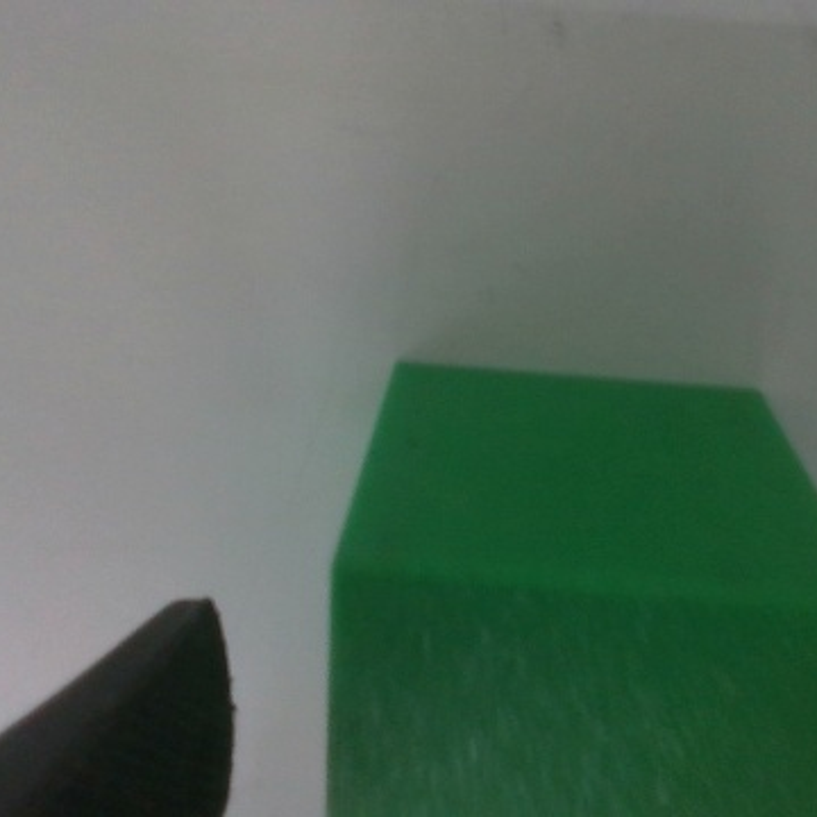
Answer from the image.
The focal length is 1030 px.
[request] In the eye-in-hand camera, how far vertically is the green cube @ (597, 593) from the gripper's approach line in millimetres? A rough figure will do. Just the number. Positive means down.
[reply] -21
